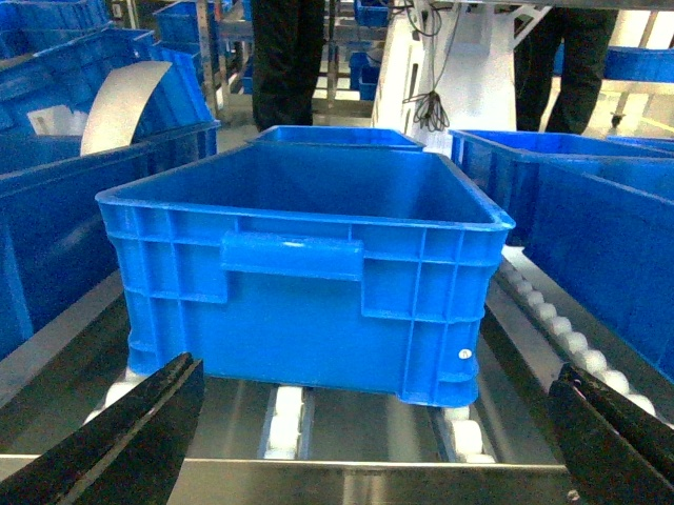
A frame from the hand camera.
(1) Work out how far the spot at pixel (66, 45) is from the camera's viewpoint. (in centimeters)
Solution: about 66.6 cm
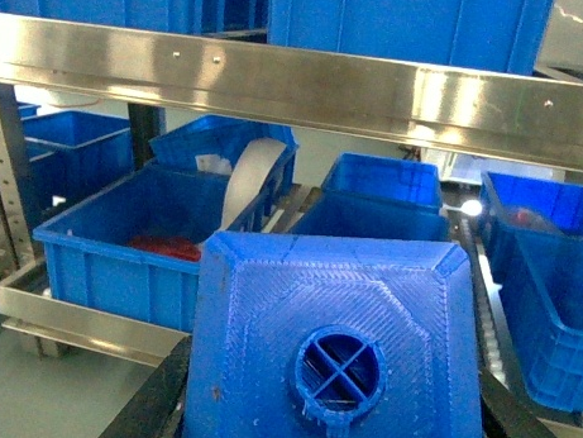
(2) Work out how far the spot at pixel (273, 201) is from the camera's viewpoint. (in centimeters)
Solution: about 165.5 cm
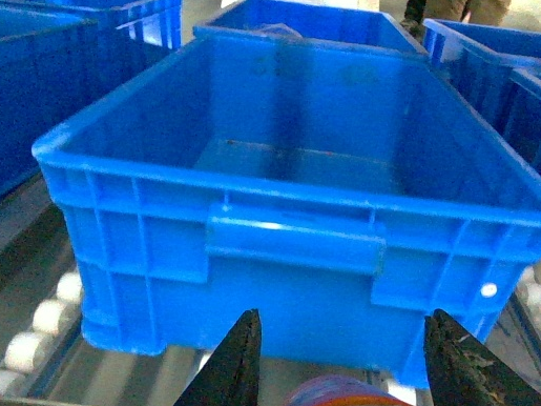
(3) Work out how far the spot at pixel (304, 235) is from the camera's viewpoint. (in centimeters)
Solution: about 23.0 cm
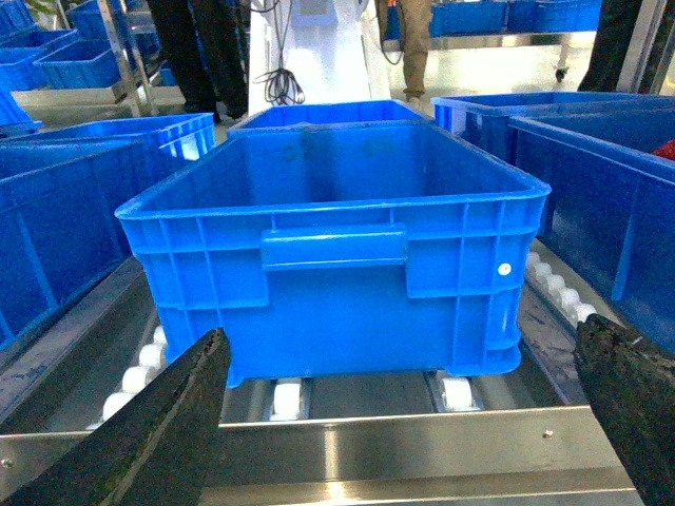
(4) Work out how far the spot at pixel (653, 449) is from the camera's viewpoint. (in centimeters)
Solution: about 7.7 cm
